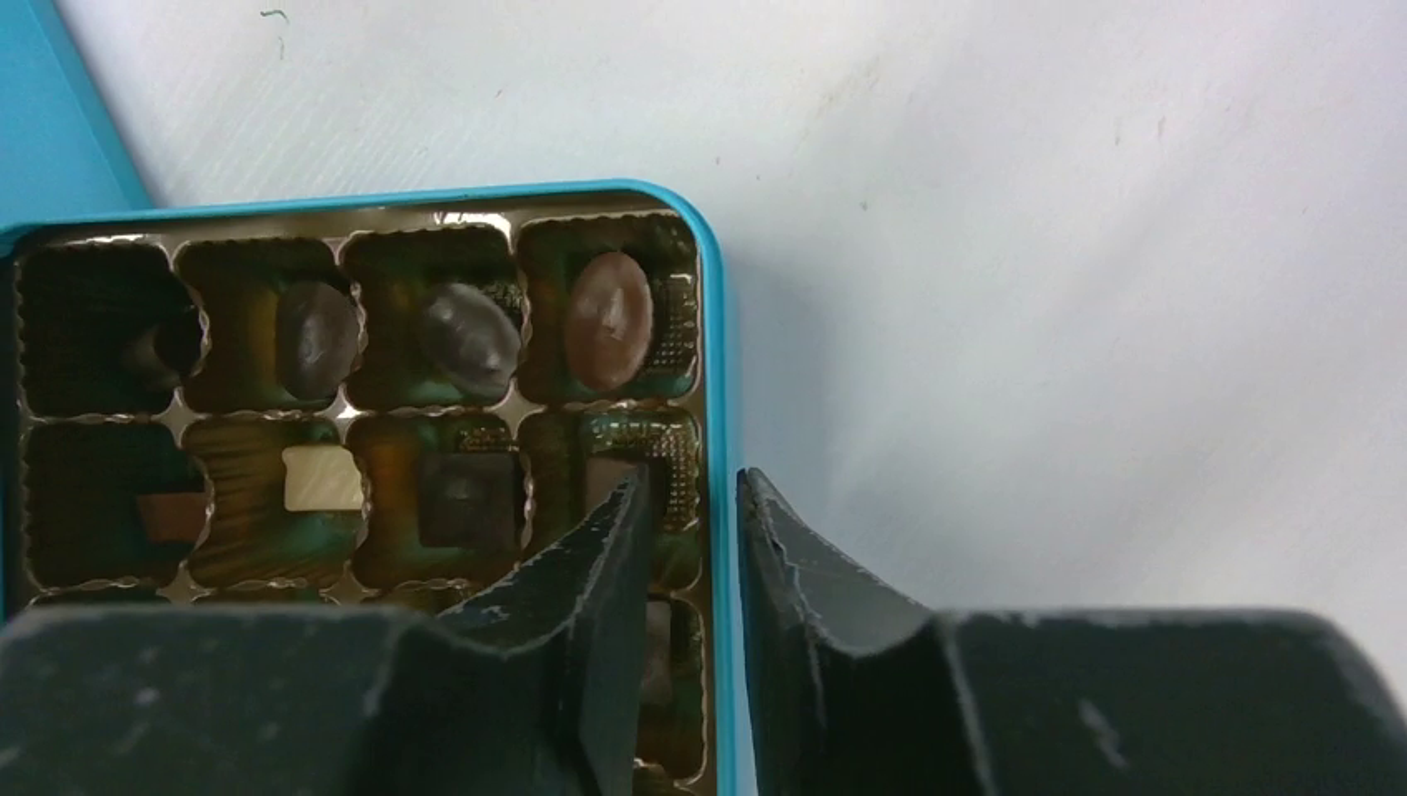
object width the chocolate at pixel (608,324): 2 centimetres
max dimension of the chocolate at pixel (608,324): 3 centimetres
